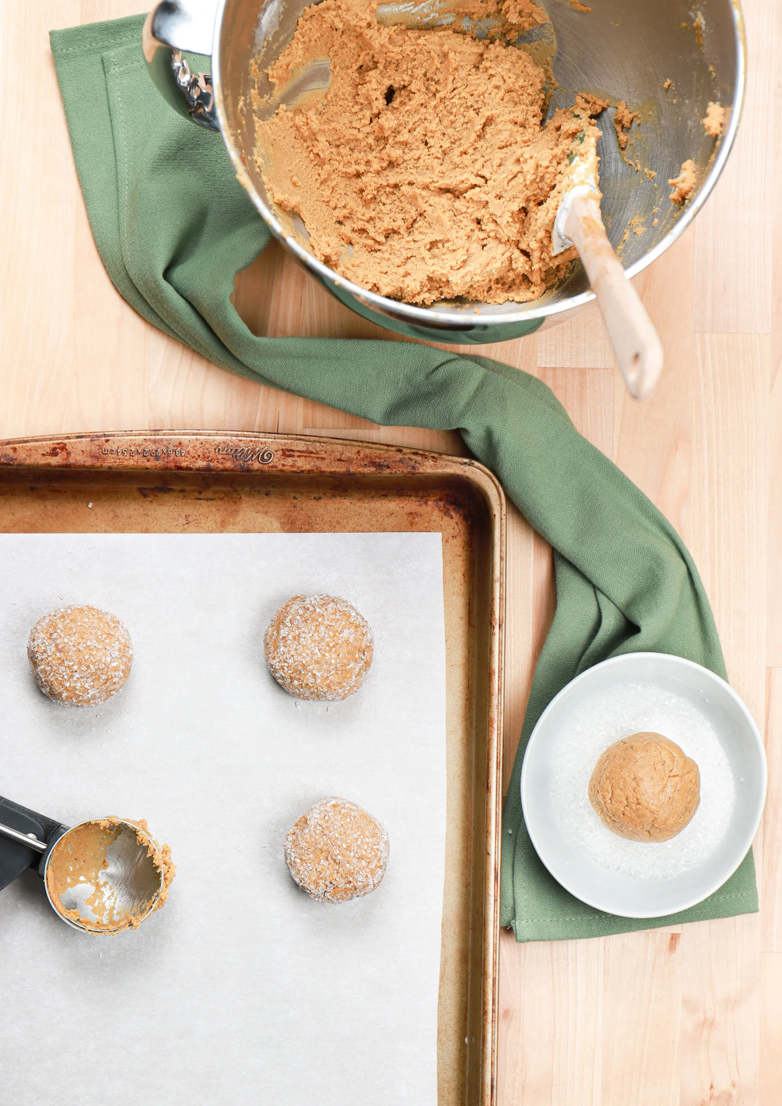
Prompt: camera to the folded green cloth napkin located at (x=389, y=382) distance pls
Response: It's 508 mm away.

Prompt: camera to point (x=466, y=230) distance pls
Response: It's 439 mm away.

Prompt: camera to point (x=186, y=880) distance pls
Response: It's 511 mm away.

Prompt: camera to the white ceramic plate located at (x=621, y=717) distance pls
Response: It's 526 mm away.

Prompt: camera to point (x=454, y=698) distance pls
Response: It's 524 mm away.

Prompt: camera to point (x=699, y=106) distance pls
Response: It's 419 mm away.

